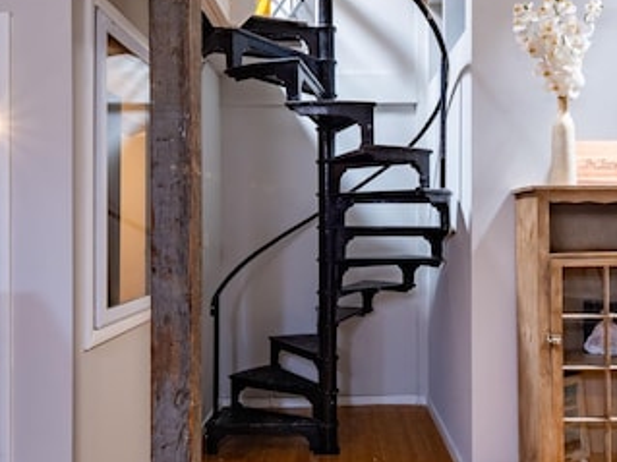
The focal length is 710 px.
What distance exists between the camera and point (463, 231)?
3582 mm

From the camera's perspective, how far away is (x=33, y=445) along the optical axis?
2.47m

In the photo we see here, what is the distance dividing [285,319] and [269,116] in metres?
1.45

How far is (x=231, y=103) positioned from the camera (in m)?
5.05

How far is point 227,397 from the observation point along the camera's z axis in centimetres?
509

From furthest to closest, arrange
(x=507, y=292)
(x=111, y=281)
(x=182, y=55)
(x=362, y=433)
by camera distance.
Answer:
(x=362, y=433) > (x=507, y=292) > (x=111, y=281) > (x=182, y=55)

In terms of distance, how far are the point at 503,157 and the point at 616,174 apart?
52 centimetres

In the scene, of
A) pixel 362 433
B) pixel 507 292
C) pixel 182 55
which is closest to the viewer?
pixel 182 55

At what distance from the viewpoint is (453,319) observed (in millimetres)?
3899

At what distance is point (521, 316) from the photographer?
3270 millimetres

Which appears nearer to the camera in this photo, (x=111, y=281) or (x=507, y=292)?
(x=111, y=281)

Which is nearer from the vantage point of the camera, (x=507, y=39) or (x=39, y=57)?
(x=39, y=57)

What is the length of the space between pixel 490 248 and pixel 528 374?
0.61 meters

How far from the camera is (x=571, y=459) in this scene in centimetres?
305

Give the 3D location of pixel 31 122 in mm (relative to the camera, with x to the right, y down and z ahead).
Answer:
(-923, -370, 2448)

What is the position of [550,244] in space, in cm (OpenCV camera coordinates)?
(107, 6, 304)

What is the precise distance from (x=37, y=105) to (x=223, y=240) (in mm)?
2712

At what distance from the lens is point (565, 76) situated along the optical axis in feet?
9.98

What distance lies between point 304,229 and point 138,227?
201 centimetres

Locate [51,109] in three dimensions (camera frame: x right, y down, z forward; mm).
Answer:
(-859, -415, 2442)

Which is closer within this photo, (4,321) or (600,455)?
(4,321)

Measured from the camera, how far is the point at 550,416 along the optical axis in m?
2.97

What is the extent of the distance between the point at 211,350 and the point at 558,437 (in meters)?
2.58
